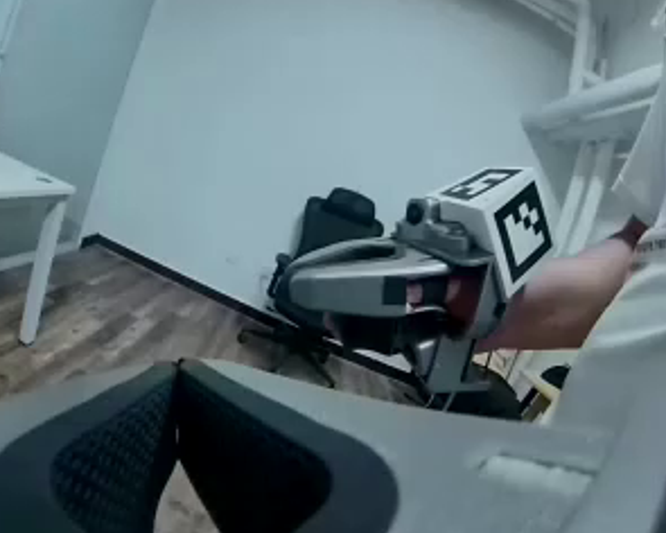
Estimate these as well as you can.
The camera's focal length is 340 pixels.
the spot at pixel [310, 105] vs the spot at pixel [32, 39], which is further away spot at pixel [310, 105]
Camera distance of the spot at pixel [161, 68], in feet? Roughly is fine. 7
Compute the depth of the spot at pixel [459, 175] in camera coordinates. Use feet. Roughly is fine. 9
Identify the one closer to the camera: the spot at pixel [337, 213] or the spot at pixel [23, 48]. spot at pixel [23, 48]
